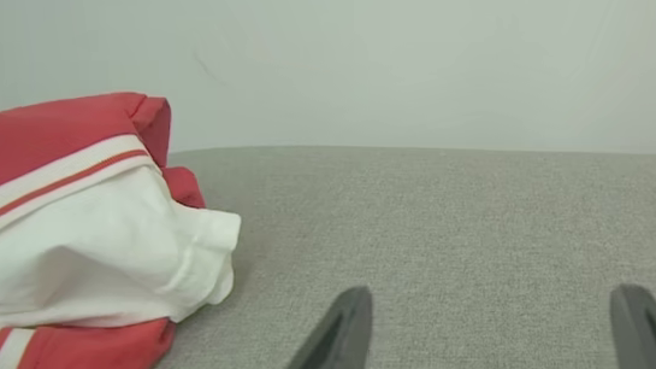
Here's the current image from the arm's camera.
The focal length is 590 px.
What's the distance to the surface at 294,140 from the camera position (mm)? About 688 mm
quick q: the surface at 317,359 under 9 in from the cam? Yes
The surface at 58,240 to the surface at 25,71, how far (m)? About 0.545 m
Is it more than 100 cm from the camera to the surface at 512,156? No
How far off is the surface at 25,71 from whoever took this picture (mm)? About 741 mm
